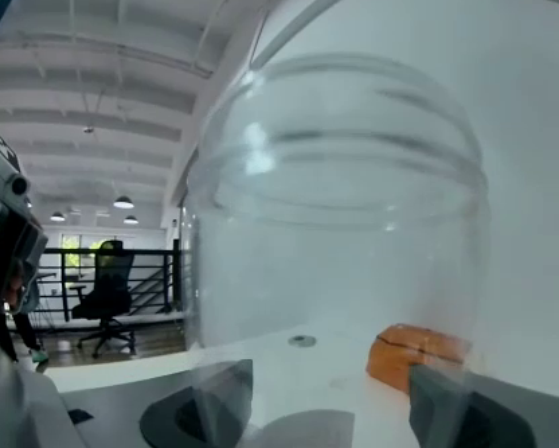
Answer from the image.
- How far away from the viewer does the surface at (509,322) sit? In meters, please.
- about 0.153 m
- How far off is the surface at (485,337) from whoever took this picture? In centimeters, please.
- about 17.8 cm
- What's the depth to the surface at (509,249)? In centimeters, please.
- about 17.8 cm
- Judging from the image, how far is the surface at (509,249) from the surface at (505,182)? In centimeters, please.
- about 10.9 cm
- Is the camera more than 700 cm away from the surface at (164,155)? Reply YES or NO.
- NO
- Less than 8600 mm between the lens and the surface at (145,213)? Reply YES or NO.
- YES
